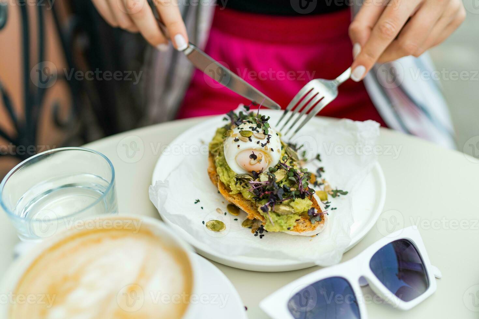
The vector from the white ceramic plate seen at [358, 228] to the dark sunglass lens seen at [400, 270] has a length of 54 mm.
Measured from the camera, the avocado toast is 444 mm away.
From the lens, the toasted bread slice is about 451 mm away.
The straight-line distance between the silver knife seen at [224, 74] and the silver fork seen at [312, 99] is 97 mm.
